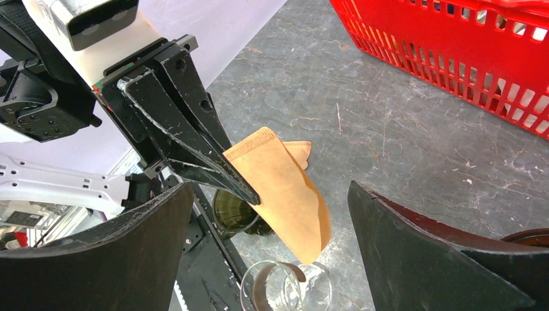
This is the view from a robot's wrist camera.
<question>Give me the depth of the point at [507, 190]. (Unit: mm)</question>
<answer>363 mm</answer>
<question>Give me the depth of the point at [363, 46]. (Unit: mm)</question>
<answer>526 mm</answer>
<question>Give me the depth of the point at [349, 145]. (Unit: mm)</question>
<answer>495 mm</answer>
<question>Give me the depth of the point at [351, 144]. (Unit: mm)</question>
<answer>494 mm</answer>
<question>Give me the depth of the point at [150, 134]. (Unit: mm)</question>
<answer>203 mm</answer>
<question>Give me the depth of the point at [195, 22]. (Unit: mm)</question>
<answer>701 mm</answer>
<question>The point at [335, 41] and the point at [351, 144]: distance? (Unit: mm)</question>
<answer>251 mm</answer>
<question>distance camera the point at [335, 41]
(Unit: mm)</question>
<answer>601 mm</answer>
